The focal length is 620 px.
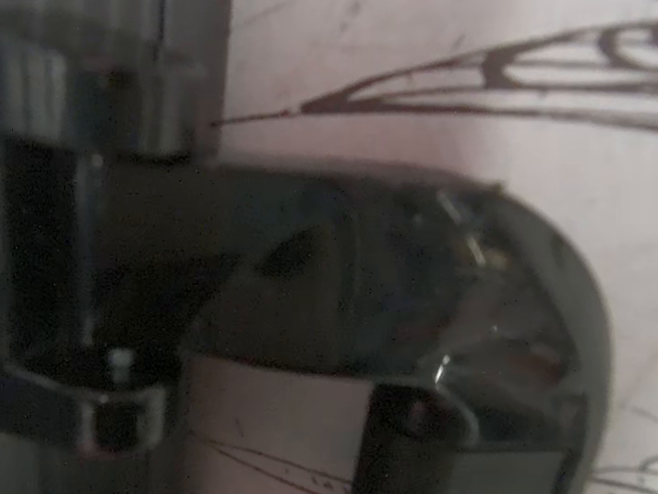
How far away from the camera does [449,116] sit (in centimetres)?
8.2

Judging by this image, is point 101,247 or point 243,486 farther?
point 243,486

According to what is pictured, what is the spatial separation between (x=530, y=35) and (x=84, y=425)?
63 mm

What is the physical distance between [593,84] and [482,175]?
0.015 m

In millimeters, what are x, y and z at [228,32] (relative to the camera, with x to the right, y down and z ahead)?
(-15, -28, 92)

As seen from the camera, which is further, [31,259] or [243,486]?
[243,486]

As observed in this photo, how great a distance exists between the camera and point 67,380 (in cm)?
5.5

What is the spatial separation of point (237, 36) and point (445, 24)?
0.030 metres

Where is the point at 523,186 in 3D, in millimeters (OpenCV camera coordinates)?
(23, -6, 80)

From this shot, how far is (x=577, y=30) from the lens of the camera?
0.245ft

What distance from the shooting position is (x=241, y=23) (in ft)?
0.301

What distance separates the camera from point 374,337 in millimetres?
61

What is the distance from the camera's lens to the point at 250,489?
4.36 inches

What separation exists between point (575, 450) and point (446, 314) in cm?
2.4

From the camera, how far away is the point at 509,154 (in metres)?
0.080

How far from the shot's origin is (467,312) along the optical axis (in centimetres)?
6.2

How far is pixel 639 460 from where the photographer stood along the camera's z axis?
0.080 m

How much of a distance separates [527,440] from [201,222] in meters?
0.041

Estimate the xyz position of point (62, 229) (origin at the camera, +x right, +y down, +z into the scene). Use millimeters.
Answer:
(-24, -1, 53)
